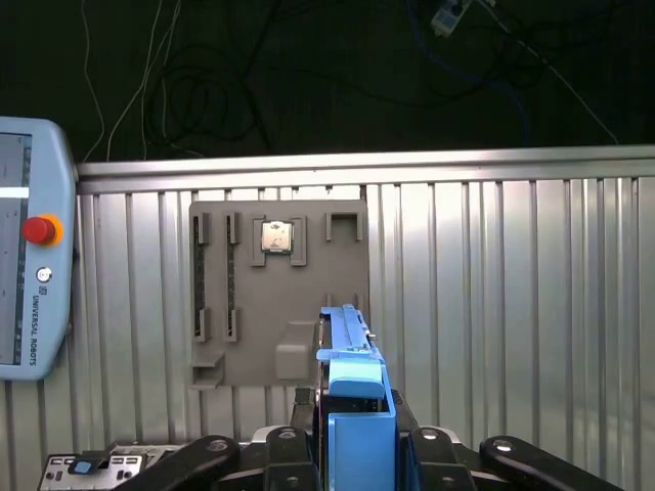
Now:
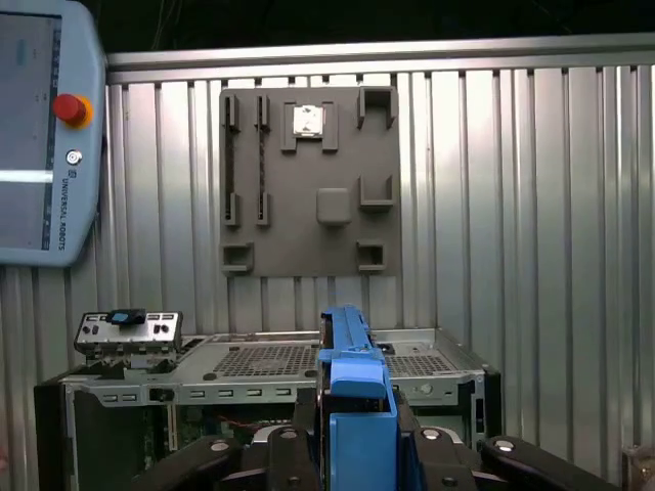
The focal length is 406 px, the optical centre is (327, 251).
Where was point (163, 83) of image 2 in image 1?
[133, 193]
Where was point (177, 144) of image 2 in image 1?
[148, 256]
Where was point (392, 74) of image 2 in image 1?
[361, 185]
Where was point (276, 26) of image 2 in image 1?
[264, 69]
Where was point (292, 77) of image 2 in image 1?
[261, 188]
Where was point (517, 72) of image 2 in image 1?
[485, 184]
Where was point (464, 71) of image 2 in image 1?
[433, 182]
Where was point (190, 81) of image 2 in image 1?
[161, 191]
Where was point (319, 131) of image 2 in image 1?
[288, 247]
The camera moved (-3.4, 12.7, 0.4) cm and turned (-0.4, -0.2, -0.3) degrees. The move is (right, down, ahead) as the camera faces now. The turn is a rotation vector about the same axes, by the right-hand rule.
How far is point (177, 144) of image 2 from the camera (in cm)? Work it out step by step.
Same point in image 1: (148, 256)
Lens distortion: small
With the camera's turn undone = (148, 256) rotated by (0.4, 0.2, 0.3) degrees = (150, 252)
Shift in y = 252 − 144 = 108 px
Pixels from centre = 252 − 251 = 1 px
Depth = (focal length × move down − pixels from centre × move ahead) ÷ shift = (406 × 12.7 − 1 × 0.4) ÷ 108 = (5156.2 − 0.4) ÷ 108 = 5155.8 ÷ 108 = 47.7 cm
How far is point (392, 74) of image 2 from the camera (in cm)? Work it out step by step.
Same point in image 1: (361, 185)
Lens distortion: small
With the camera's turn undone = (361, 185) rotated by (0.4, 0.2, 0.3) degrees = (363, 182)
Shift in y = 182 − 74 = 108 px
Pixels from centre = 182 − 251 = -69 px
Depth = (focal length × move down − pixels from centre × move ahead) ÷ shift = (406 × 12.7 − (-69) × 0.4) ÷ 108 = (5156.2 − (-27.6)) ÷ 108 = 5183.8 ÷ 108 = 48.0 cm
